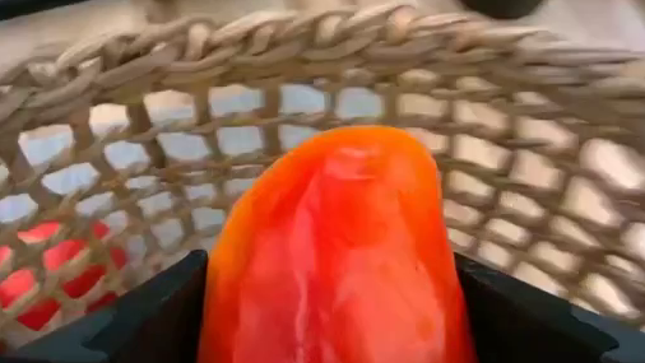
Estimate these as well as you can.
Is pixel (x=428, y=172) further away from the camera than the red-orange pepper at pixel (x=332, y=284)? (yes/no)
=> yes
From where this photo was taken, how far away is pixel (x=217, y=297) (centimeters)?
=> about 8.2cm
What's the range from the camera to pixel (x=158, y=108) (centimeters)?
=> about 15.0cm
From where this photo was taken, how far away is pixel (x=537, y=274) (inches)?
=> about 8.0in
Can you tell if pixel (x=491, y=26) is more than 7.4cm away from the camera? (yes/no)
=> yes
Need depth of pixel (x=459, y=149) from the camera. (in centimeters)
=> about 17.4cm
